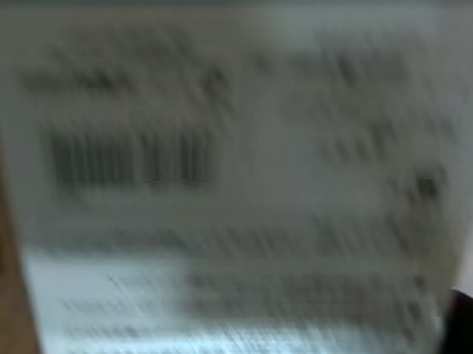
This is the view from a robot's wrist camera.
Looking at this frame, how far are the fingertips from the white label seen at x=250, y=132?
1.9 inches
